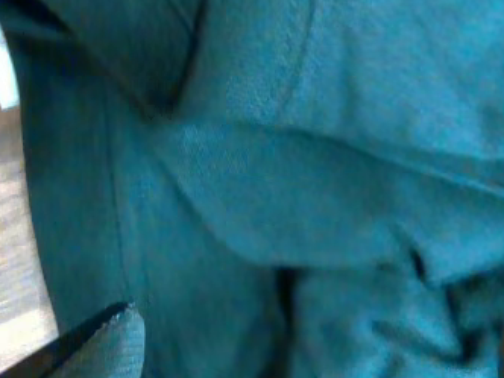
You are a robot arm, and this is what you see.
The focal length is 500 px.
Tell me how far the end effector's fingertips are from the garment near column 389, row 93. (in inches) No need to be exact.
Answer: 2 inches
